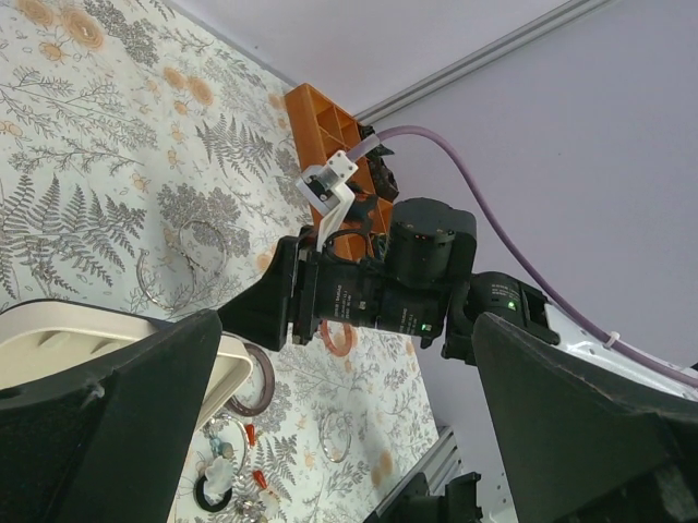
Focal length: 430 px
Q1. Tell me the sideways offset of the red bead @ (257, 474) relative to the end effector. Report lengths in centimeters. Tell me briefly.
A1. Close to 9.1 cm left.

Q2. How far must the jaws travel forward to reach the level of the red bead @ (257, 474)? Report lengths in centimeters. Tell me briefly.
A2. Looks like 3.0 cm.

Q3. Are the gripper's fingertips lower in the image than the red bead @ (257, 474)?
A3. No.

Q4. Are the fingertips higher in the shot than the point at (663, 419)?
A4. Yes.

